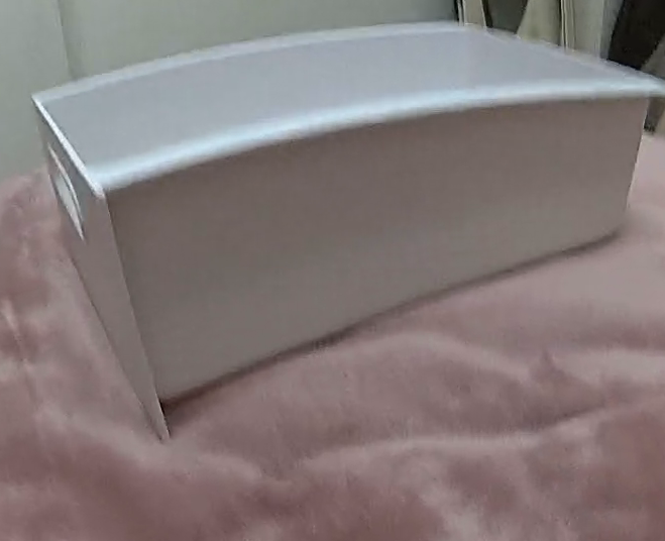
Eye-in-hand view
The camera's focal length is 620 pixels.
For this image, determine the depth of pixel (195, 334). Report lengths in millimetres. A rough figure will do. 220
which is deeper pixel (86, 471) or pixel (655, 22) pixel (655, 22)
For this image, determine the depth of pixel (437, 443). Report lengths in millimetres. A rough figure will do. 208
Where along the depth axis is pixel (315, 353), counting from the camera in millimetres? A rough figure will do. 250
Find the depth of pixel (154, 204). Report lengths in millimetres. A rough figure will do. 183
Find the distance between pixel (44, 423) and the camera. Report lengths in millimetres. A rough figure will do. 221
